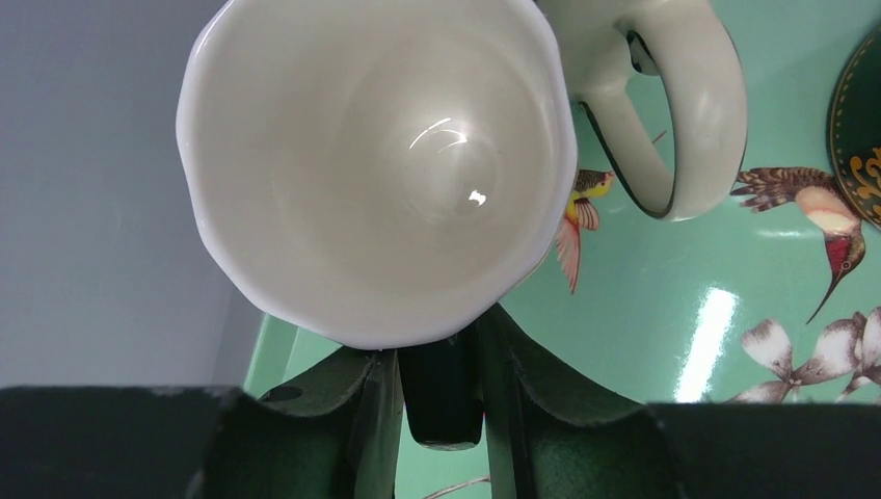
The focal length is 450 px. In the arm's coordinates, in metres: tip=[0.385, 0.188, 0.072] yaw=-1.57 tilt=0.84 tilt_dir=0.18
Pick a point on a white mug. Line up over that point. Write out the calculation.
White mug: pixel (375, 167)
Going straight down, the gripper lands at: (468, 285)
Offset right in the picture ≈ -0.019 m
Offset up in the picture ≈ 0.044 m
Picture right, in the arm's axes = (cos(yaw), sin(yaw)) = (cos(-1.57), sin(-1.57)) = (0.001, -1.000)
Picture up, in the arm's axes = (-sin(yaw), cos(yaw)) = (1.000, 0.001)
Move = offset right · picture right + offset up · picture up = -0.019 · (0.001, -1.000) + 0.044 · (1.000, 0.001) = (0.044, 0.019) m
Goal = tip + move = (0.385, 0.188) + (0.044, 0.019) = (0.429, 0.207) m
Length of the move = √(0.044² + 0.019²) = 0.048 m
Lined up to begin with (within 0.02 m)? 0.048 ≥ 0.02, so no
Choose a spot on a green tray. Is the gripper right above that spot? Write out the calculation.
Green tray: pixel (665, 313)
Going straight down, the gripper lands at: (468, 285)
Offset right in the picture ≈ 0.084 m
Offset up in the picture ≈ -0.008 m
Picture right, in the arm's axes = (cos(yaw), sin(yaw)) = (cos(-1.57), sin(-1.57)) = (0.001, -1.000)
Picture up, in the arm's axes = (-sin(yaw), cos(yaw)) = (1.000, 0.001)
Move = offset right · picture right + offset up · picture up = 0.084 · (0.001, -1.000) + (-0.008) · (1.000, 0.001) = (-0.008, -0.084) m
Goal = tip + move = (0.385, 0.188) + (-0.008, -0.084) = (0.377, 0.104) m
Length of the move = √((-0.008)² + (-0.084)²) = 0.084 m
Lined up (within 0.02 m)? 0.084 ≥ 0.02, so no
